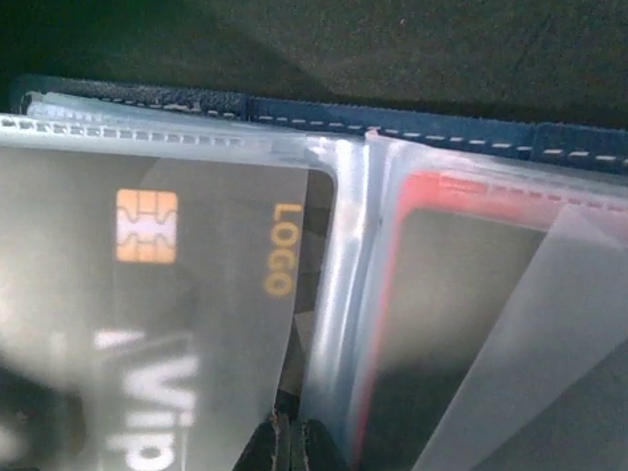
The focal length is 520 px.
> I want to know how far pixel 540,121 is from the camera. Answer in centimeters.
7.6
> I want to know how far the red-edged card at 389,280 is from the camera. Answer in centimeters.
8.3
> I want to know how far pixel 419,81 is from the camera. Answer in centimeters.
8.2
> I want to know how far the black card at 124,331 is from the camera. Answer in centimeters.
8.9
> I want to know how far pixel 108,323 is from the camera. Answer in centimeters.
8.9
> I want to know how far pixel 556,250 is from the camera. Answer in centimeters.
7.3
